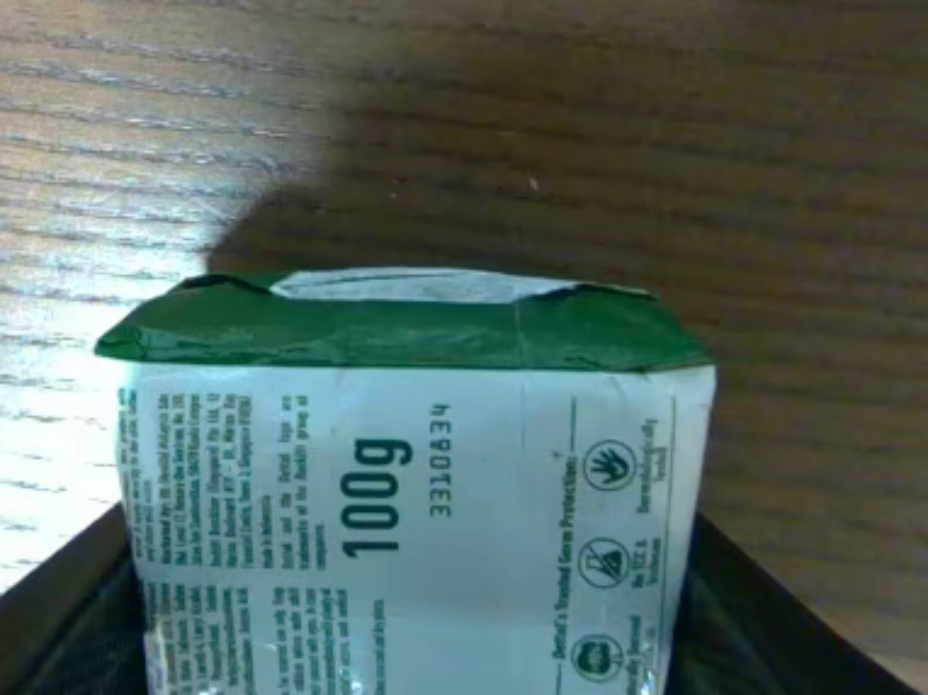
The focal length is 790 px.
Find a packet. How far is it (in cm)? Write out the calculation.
Position in the image: (411, 441)
Edges: (122, 482), (698, 482)
Span in the image = 698 - 122 = 576 px
Physical span: about 4.9 cm
Depth = focal length * physical span / span in the image = 790 * 4.9 / 576 = 6.7 cm
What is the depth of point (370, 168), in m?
0.09
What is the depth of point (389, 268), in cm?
9.3
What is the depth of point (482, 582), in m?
0.07
